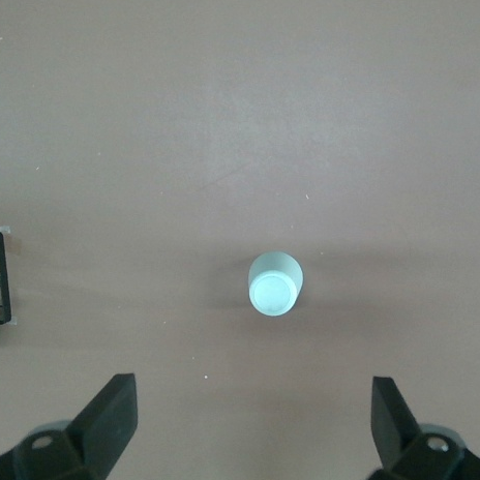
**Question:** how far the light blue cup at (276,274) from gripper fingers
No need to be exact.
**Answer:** 30cm

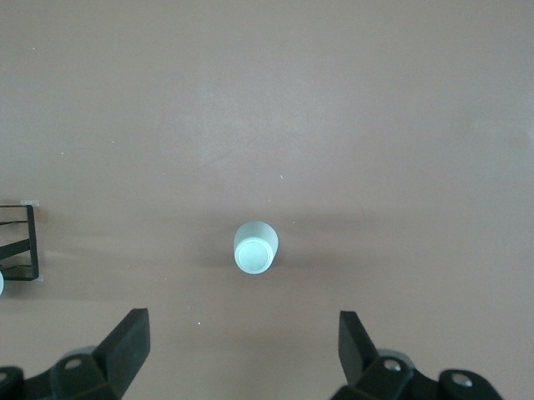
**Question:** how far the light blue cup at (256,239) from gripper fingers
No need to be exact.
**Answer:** 30cm

